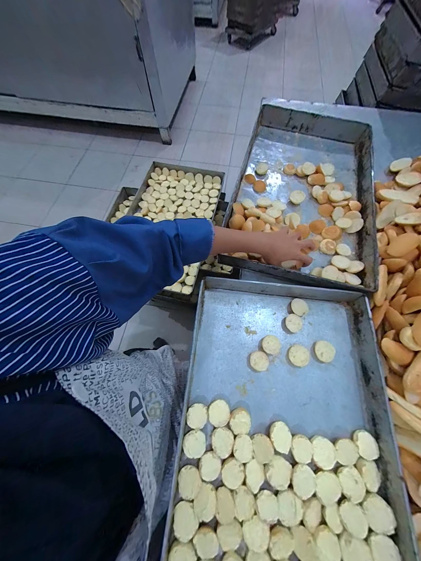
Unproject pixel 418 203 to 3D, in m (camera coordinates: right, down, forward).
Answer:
(0.534, -0.197, 0.484)

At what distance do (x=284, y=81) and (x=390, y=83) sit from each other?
1556 millimetres

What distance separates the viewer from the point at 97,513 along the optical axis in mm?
165

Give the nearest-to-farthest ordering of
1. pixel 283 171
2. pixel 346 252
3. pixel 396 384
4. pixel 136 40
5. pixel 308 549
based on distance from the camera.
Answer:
1. pixel 308 549
2. pixel 396 384
3. pixel 346 252
4. pixel 283 171
5. pixel 136 40

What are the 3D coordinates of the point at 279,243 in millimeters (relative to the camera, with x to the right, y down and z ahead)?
(150, -81, 407)

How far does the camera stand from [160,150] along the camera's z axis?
149.4 centimetres

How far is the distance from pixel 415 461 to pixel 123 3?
1836 mm

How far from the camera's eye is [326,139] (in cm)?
65.1

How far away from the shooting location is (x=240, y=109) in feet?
5.607

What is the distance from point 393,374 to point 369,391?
59 mm

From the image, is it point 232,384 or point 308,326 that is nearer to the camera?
point 232,384

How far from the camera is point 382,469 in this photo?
326 millimetres

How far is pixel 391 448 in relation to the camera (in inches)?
12.58

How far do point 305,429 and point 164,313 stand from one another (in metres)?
0.833

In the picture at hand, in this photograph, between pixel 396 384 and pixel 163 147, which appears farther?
pixel 163 147

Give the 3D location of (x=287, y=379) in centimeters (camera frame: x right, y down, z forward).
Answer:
(16.2, 20.9, 39.7)

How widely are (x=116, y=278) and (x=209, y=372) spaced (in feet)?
0.918

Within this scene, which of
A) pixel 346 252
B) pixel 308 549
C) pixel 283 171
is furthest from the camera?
pixel 283 171

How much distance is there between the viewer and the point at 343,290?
41.5 centimetres

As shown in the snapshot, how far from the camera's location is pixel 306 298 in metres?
0.457

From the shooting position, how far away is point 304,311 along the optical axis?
0.433 metres

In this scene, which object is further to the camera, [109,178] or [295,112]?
[109,178]

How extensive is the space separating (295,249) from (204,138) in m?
1.550
